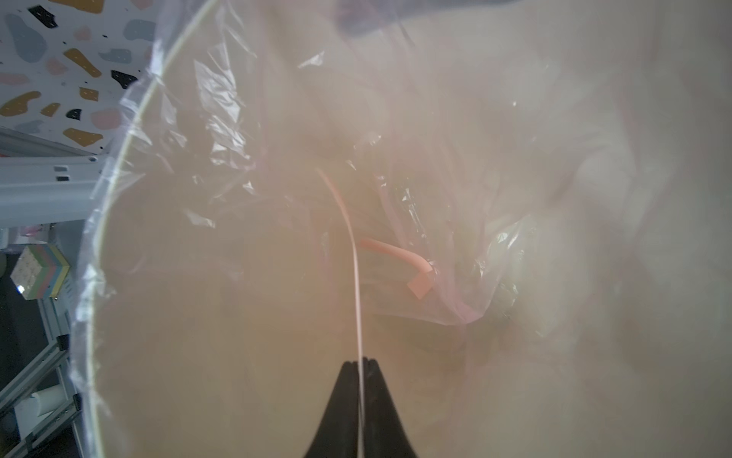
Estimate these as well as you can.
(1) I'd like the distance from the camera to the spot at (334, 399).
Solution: 7.4 centimetres
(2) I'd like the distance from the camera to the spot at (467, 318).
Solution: 26.0 centimetres
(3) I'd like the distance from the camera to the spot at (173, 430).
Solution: 11.5 centimetres
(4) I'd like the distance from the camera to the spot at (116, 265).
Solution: 10.3 centimetres
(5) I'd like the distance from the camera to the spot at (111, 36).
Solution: 43.9 centimetres
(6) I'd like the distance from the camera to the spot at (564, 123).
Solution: 12.7 centimetres
